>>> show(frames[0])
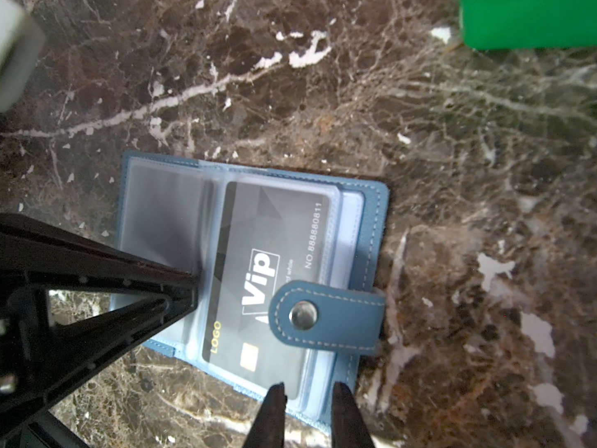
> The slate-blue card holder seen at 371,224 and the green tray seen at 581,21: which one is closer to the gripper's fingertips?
The slate-blue card holder
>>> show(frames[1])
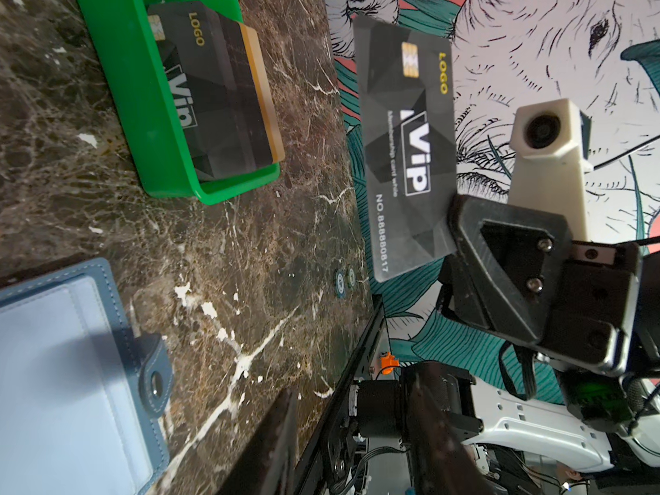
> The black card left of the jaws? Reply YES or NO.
NO
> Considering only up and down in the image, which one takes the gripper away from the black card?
Down
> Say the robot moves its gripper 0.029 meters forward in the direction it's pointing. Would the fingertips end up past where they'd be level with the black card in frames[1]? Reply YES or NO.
NO
